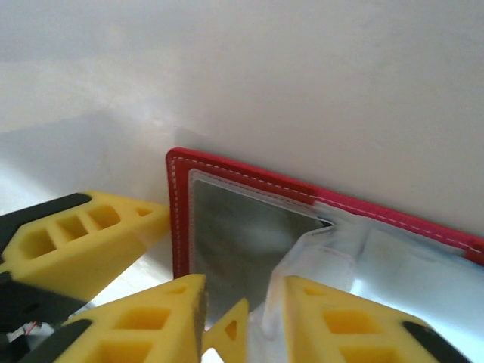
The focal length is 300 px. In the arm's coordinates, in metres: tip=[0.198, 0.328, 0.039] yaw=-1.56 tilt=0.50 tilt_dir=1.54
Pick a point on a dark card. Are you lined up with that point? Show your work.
Dark card: pixel (228, 235)
Spot straight below the gripper: (272, 250)
Error right in the image ≈ -0.020 m
Error up in the image ≈ -0.001 m
Image right, in the arm's axes = (cos(yaw), sin(yaw)) = (cos(-1.56), sin(-1.56)) = (0.011, -1.000)
Image up, in the arm's axes = (-sin(yaw), cos(yaw)) = (1.000, 0.011)
Move = error right × image right + error up × image up = -0.020 × (0.011, -1.000) + (-0.001) × (1.000, 0.011) = (-0.001, 0.020) m
Goal = tip + move = (0.198, 0.328) + (-0.001, 0.020) = (0.197, 0.348) m
Length of the move = √((-0.001)² + 0.020²) = 0.02002 m
Lined up (within 0.02 m)? 0.02002 ≥ 0.02, so no
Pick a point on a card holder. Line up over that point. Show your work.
Card holder: pixel (180, 228)
Spot straight below the gripper: (272, 250)
Error right in the image ≈ -0.045 m
Error up in the image ≈ -0.006 m, after correcting for the viewing angle (in raw pixels, the point is above the landing spot)
Image right, in the arm's axes = (cos(yaw), sin(yaw)) = (cos(-1.56), sin(-1.56)) = (0.011, -1.000)
Image up, in the arm's axes = (-sin(yaw), cos(yaw)) = (1.000, 0.011)
Move = error right × image right + error up × image up = -0.045 × (0.011, -1.000) + (-0.006) × (1.000, 0.011) = (-0.006, 0.045) m
Goal = tip + move = (0.198, 0.328) + (-0.006, 0.045) = (0.192, 0.373) m
Length of the move = √((-0.006)² + 0.045²) = 0.045 m
Lined up before the move (within 0.02 m)? 0.045 ≥ 0.02, so no
